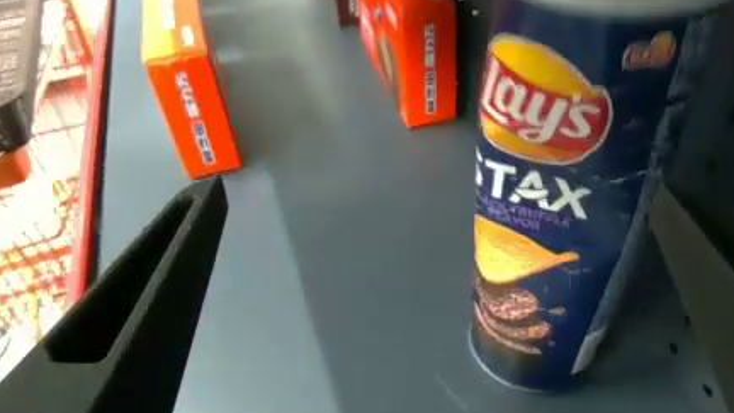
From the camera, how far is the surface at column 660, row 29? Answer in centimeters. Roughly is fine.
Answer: 16
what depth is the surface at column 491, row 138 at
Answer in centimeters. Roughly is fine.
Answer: 20
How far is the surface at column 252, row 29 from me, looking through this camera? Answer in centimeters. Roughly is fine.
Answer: 62
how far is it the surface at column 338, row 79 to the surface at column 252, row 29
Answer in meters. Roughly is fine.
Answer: 0.15
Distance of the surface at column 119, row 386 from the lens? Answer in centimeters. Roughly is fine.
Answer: 8
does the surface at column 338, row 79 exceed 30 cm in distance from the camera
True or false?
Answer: True
